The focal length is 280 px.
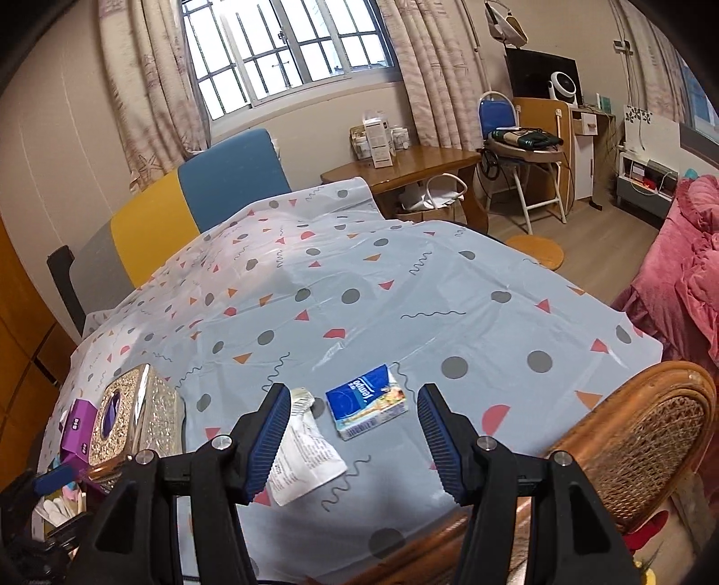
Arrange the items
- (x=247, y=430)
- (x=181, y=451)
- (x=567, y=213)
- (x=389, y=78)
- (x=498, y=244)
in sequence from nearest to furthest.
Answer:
(x=247, y=430), (x=181, y=451), (x=498, y=244), (x=389, y=78), (x=567, y=213)

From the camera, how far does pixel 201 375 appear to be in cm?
40.9

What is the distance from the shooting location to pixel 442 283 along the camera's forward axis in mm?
406

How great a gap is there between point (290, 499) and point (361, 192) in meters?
0.774

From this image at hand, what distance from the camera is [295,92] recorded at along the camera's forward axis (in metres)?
1.014

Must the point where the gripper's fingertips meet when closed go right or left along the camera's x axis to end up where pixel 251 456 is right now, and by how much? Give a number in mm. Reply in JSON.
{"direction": "left", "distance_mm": 32}

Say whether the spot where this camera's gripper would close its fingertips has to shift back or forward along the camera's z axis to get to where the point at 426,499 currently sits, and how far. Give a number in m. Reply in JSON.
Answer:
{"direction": "forward", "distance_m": 0.067}

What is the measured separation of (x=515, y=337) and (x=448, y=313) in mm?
98

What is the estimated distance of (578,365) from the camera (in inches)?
9.09

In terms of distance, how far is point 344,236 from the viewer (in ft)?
2.078

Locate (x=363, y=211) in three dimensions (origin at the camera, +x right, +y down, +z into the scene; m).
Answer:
(0.030, -0.307, 0.785)

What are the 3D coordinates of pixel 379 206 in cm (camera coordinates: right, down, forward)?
(9.4, -38.5, 93.1)

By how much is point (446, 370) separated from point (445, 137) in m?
1.277

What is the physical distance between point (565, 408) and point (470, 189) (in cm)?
99.2

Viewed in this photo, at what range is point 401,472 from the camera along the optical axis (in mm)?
224

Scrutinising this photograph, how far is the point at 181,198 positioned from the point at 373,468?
1.076 metres

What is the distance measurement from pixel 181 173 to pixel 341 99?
0.836 metres

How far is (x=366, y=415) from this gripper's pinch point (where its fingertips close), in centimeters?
14.5

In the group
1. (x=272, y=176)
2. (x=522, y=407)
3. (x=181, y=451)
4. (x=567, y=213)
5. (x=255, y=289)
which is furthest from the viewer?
(x=567, y=213)

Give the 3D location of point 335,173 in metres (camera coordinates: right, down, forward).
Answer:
(-0.079, -0.631, 1.127)

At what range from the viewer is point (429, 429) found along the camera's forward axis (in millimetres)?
96

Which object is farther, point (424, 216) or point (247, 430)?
point (424, 216)

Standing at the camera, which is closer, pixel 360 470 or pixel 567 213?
pixel 360 470

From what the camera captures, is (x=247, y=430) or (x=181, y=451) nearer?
(x=247, y=430)

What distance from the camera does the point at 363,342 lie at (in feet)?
1.203

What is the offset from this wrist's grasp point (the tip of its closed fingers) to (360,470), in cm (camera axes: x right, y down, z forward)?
(0.6, 11.4, 10.8)

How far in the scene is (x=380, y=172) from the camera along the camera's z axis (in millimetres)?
919
